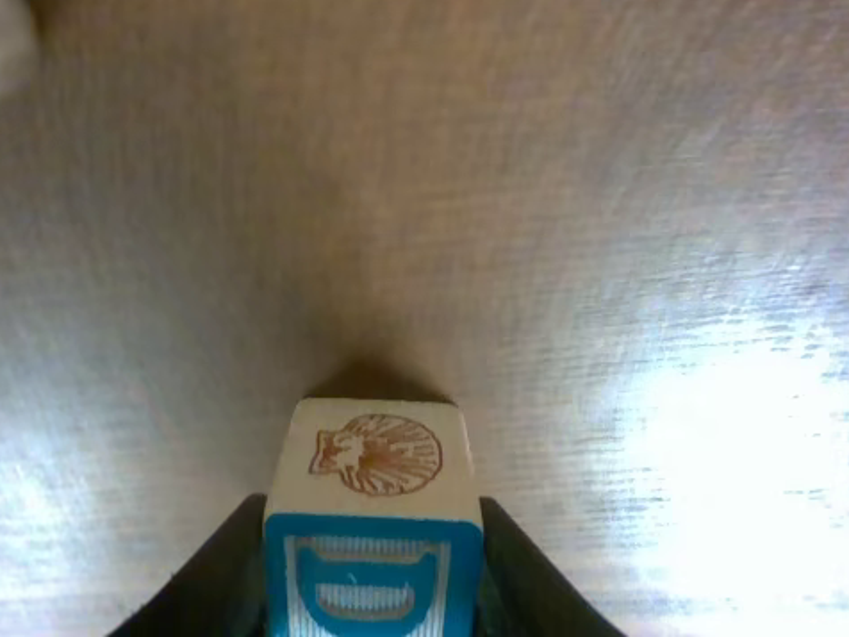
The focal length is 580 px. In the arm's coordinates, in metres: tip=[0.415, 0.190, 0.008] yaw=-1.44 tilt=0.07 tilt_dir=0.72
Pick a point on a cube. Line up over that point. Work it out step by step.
Cube: pixel (375, 529)
Where the gripper would land: (366, 526)
Offset right in the picture ≈ 0.002 m
Offset up in the picture ≈ 0.015 m
Picture right, in the arm's axes = (cos(yaw), sin(yaw)) = (cos(-1.44), sin(-1.44)) = (0.130, -0.991)
Picture up, in the arm's axes = (-sin(yaw), cos(yaw)) = (0.991, 0.130)
Move = offset right * picture right + offset up * picture up = 0.002 * (0.130, -0.991) + 0.015 * (0.991, 0.130) = (0.015, 0.000) m
Target = tip + move = (0.415, 0.190) + (0.015, 0.000) = (0.430, 0.190) m
Length of the move = sqrt(0.015^2 + 0.000^2) = 0.015 m
Lined up already (within 0.02 m)? 0.015 < 0.02, so yes
